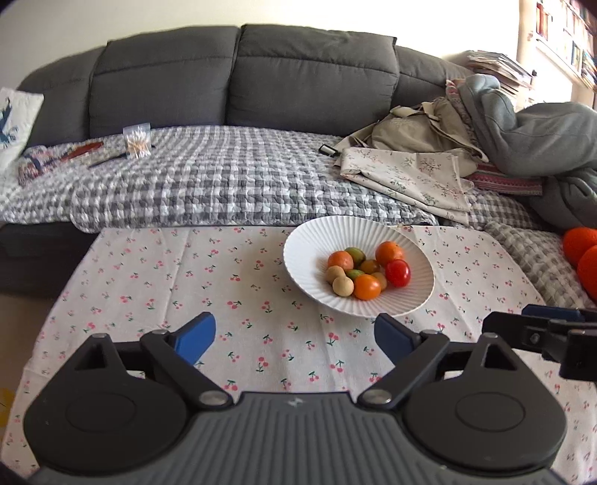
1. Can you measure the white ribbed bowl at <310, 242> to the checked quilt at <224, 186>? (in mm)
Somewhere around 197 mm.
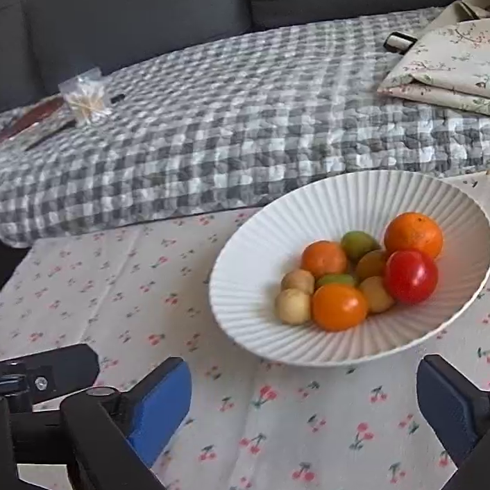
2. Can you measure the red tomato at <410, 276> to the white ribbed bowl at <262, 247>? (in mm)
Somewhere around 144 mm.
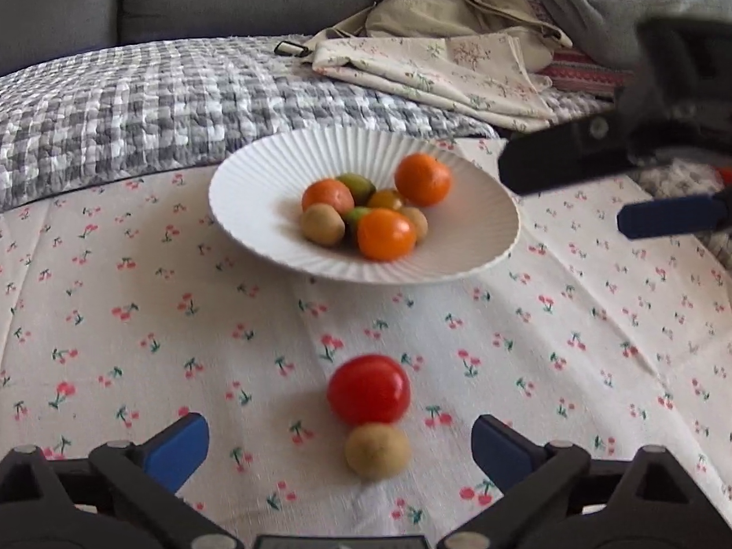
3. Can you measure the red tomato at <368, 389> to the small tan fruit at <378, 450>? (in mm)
Somewhere around 28 mm.
